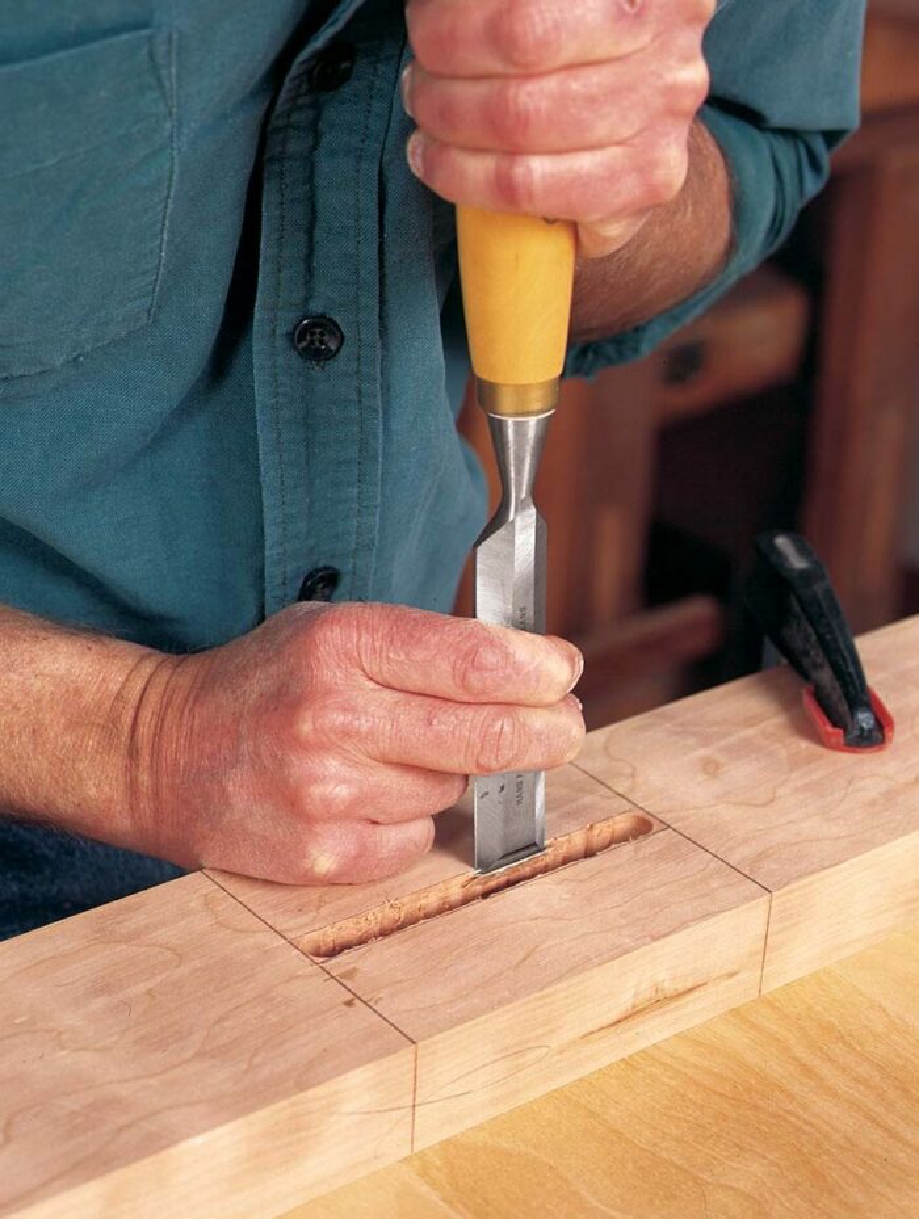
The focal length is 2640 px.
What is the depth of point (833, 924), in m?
0.73
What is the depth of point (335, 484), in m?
0.81
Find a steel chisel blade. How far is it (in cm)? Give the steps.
Position in the image: (525, 613)
Edges: (506, 865), (517, 420)
Apparent span = √((517 - 506)² + (865 - 420)²) = 445 px
Actual span ≈ 12.0 cm
Depth = focal length · actual span / apparent span = 2640 · 12.0 / 445 = 71.2 cm
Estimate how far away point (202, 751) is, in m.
0.74
